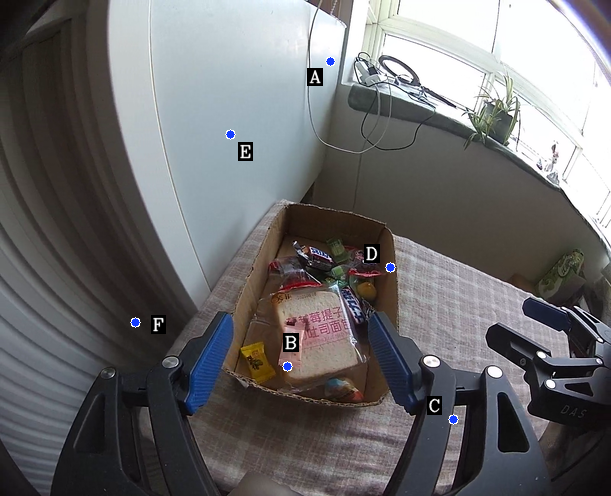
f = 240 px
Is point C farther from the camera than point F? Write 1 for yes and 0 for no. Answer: 0
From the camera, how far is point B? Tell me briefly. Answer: Approximately 21.6 cm.
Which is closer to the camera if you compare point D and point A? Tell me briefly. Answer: Point D, I think.
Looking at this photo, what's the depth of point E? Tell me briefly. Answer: Somewhere near 24.1 cm.
